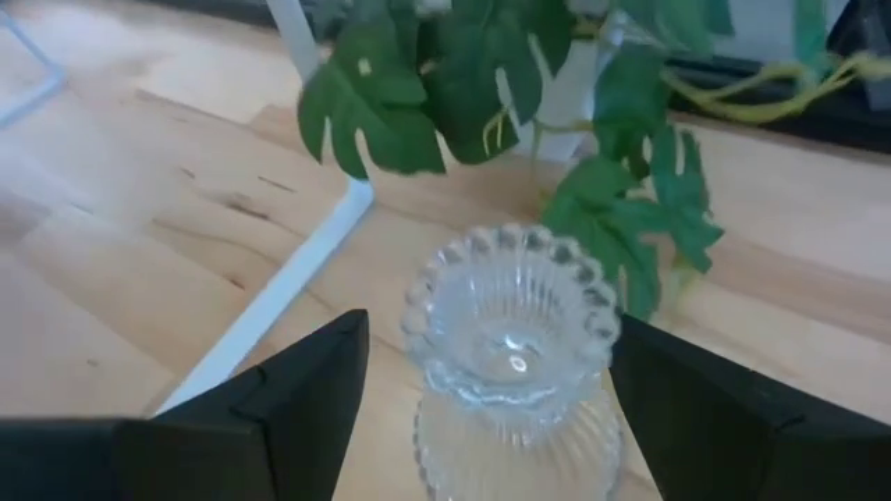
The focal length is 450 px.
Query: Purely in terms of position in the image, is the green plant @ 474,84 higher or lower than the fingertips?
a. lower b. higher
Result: b. higher
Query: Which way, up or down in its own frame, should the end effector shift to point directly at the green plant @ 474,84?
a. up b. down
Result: a. up
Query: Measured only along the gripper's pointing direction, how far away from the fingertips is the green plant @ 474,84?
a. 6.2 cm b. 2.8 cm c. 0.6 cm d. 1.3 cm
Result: a. 6.2 cm
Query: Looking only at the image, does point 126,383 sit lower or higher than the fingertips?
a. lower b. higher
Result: a. lower
